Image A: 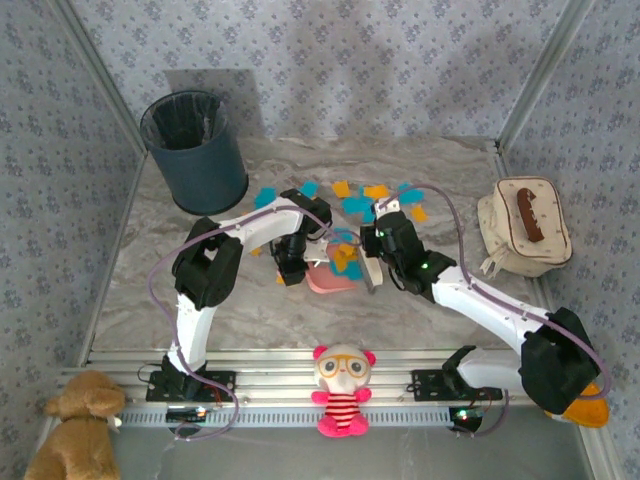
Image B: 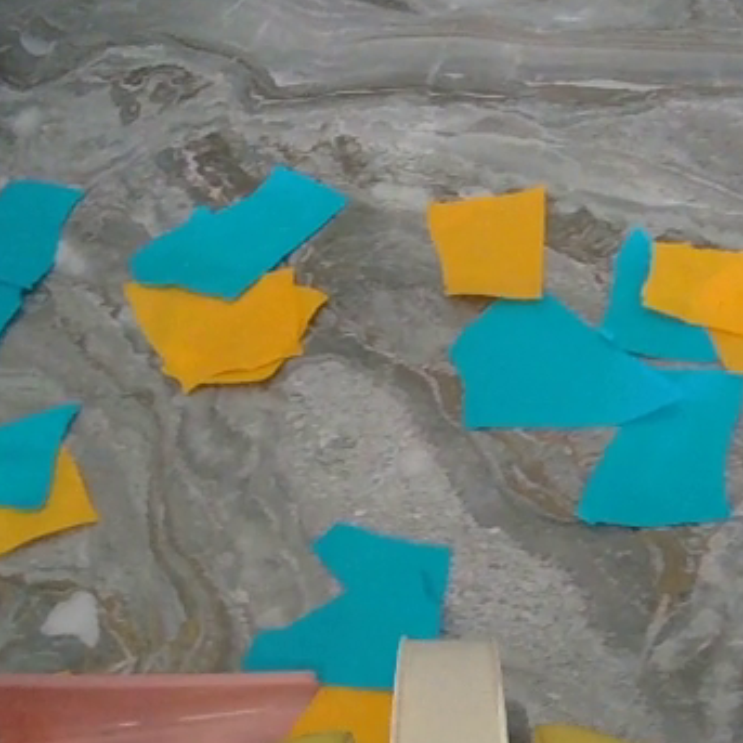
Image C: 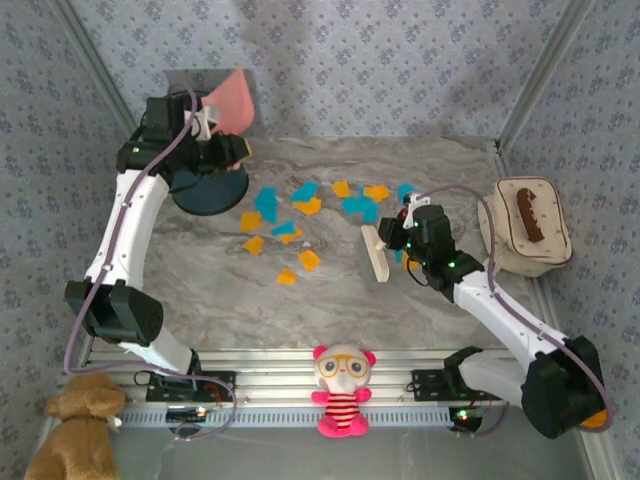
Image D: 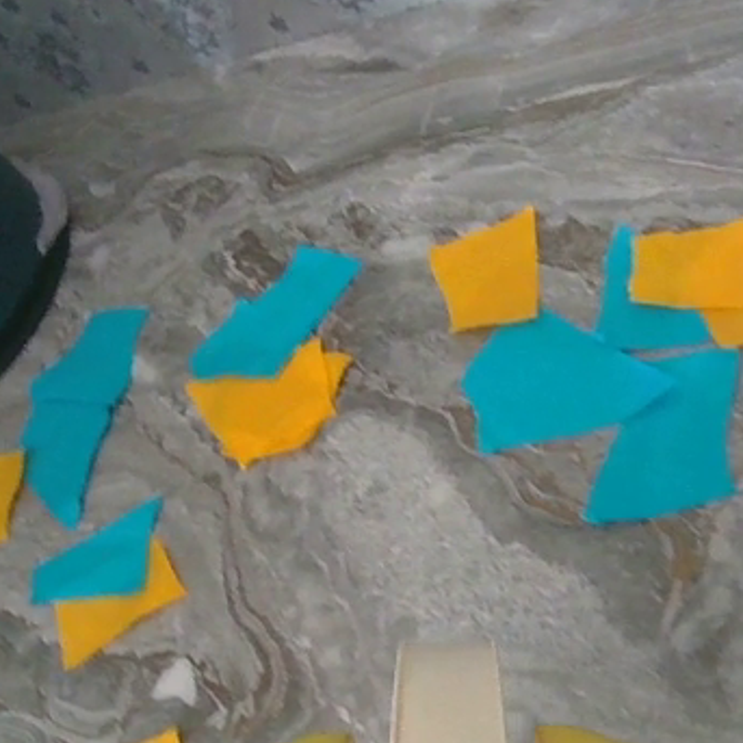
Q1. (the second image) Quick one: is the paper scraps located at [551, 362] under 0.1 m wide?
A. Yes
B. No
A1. A.

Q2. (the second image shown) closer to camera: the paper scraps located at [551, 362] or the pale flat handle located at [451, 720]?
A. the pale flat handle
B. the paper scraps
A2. A.

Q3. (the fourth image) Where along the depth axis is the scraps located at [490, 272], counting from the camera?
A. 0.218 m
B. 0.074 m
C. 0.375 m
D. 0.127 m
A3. C.

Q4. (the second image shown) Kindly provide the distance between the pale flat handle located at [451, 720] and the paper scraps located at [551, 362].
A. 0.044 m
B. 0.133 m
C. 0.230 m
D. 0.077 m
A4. C.

